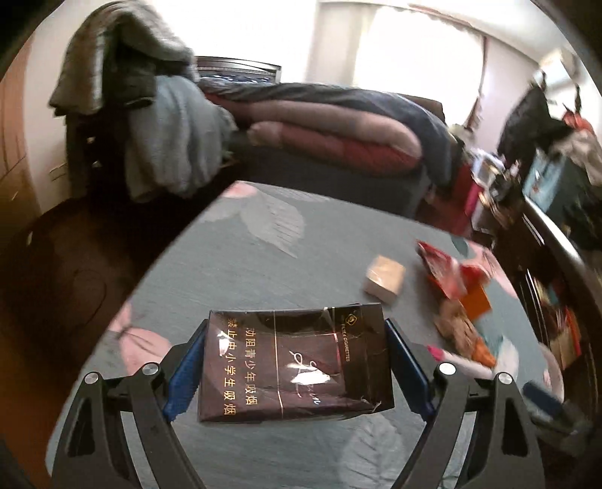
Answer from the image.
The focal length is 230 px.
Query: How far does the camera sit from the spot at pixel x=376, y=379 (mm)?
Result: Approx. 84 millimetres
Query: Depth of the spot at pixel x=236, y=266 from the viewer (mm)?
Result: Approx. 250 millimetres
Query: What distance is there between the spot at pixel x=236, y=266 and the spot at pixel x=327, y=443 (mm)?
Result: Approx. 197 millimetres
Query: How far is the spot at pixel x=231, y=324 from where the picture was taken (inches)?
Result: Approx. 3.9 inches
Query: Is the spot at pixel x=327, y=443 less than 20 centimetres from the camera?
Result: Yes
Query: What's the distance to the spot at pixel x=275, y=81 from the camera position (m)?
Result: Approx. 2.274 metres
